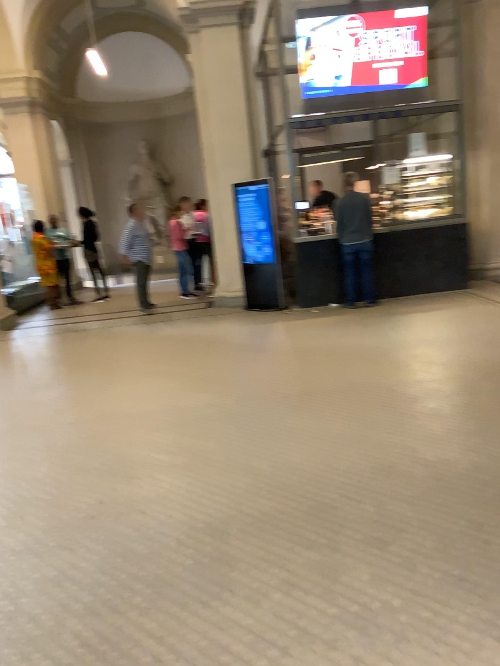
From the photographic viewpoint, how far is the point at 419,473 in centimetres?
292

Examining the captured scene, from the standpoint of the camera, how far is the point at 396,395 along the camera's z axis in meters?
4.06

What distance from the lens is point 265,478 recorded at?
3.03m

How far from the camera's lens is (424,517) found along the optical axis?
8.27ft

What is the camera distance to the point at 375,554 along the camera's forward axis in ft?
7.55

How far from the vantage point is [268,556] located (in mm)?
2357

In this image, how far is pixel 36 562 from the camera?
8.21 feet

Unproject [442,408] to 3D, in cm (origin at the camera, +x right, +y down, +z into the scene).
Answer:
(129, 52, 374)

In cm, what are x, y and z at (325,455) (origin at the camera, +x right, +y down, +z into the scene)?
(44, 73, 323)

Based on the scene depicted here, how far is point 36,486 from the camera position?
3.24m

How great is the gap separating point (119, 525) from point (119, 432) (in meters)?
1.26

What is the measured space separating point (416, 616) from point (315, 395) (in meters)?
2.34

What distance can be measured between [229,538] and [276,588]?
16.1 inches

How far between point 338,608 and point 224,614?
0.42 metres

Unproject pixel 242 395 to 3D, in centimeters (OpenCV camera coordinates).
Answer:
(-7, 51, 438)

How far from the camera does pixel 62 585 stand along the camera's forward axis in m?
2.31

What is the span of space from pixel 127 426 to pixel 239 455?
3.45 feet
